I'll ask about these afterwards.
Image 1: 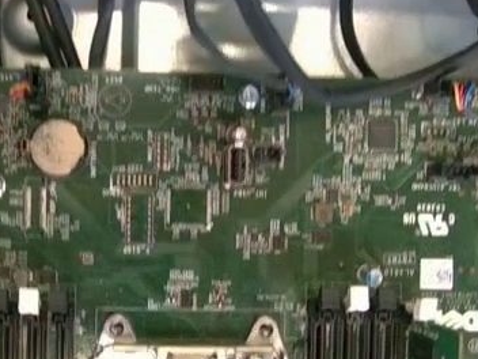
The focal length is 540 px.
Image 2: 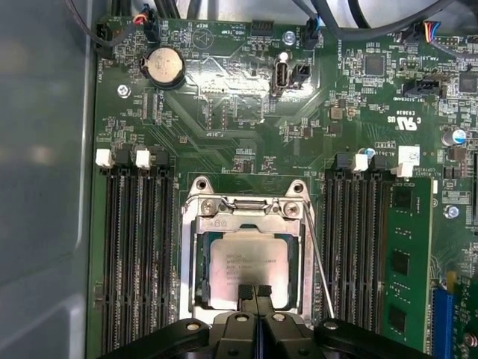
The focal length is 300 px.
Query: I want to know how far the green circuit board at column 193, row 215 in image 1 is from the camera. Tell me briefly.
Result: 0.202 m.
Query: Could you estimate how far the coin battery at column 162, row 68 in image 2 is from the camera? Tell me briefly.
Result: Looks like 0.165 m.
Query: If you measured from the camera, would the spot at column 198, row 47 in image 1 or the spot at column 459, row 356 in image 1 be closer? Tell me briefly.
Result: Closer: the spot at column 459, row 356 in image 1
